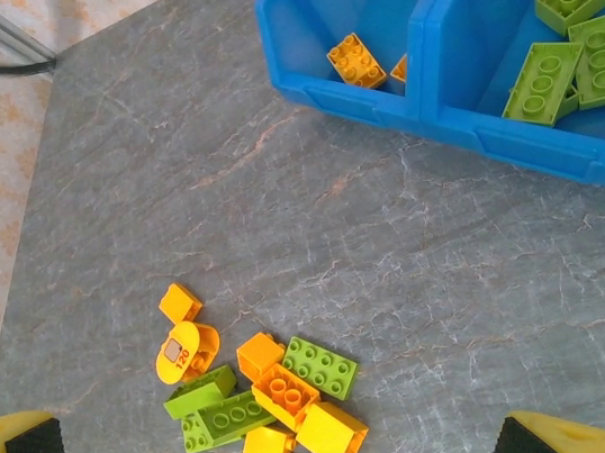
> Nudging the lime green brick seen at (213,387) sideways with fingers on its right side in the camera's view: toward the gripper or away from the gripper?
away from the gripper
> Is the blue bin seen at (466,47) more or less of a hazard to an arm working on the right side of the view than to one on the left?
more
